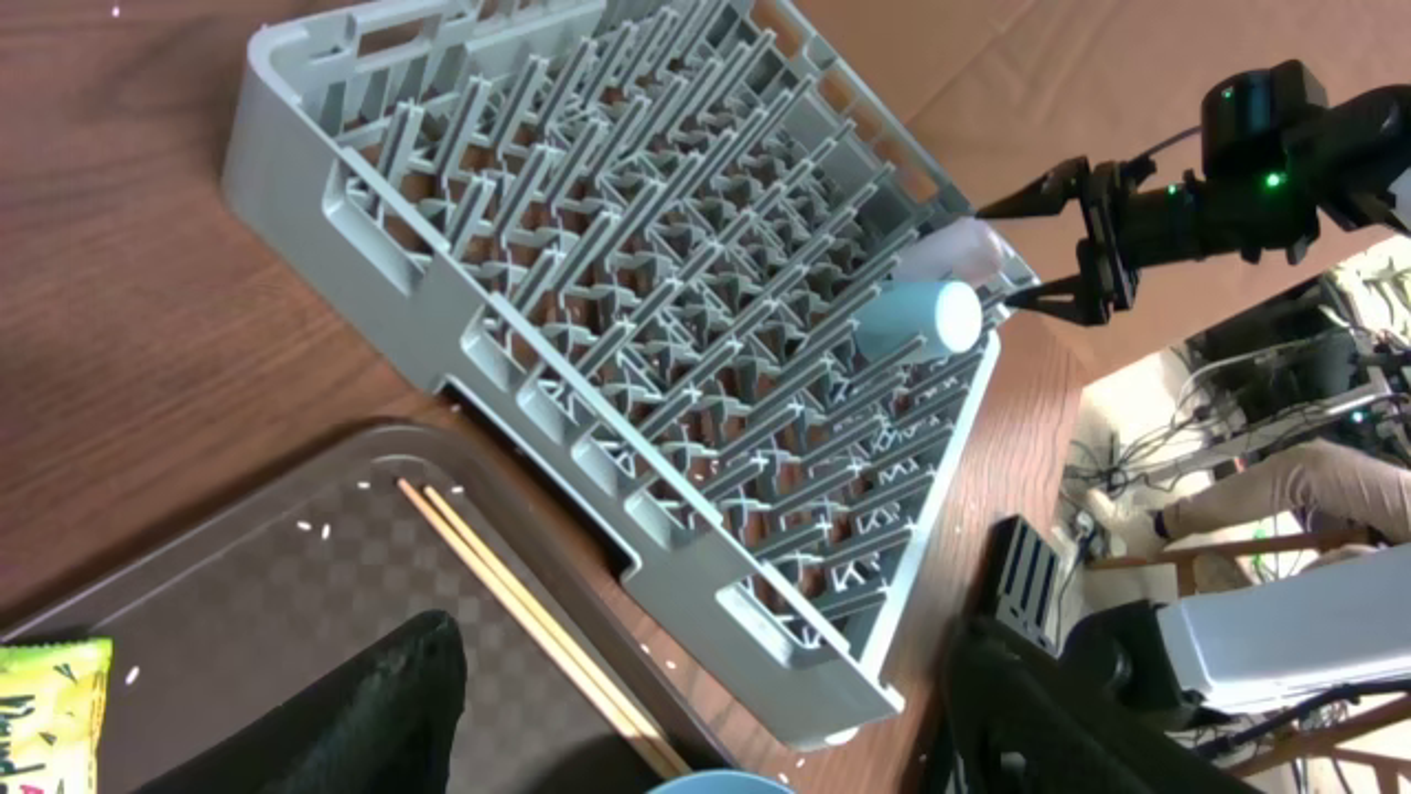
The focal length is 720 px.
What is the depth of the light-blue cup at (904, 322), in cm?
56.7
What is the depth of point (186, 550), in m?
0.310
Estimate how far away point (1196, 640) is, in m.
0.416
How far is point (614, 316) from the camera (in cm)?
48.8
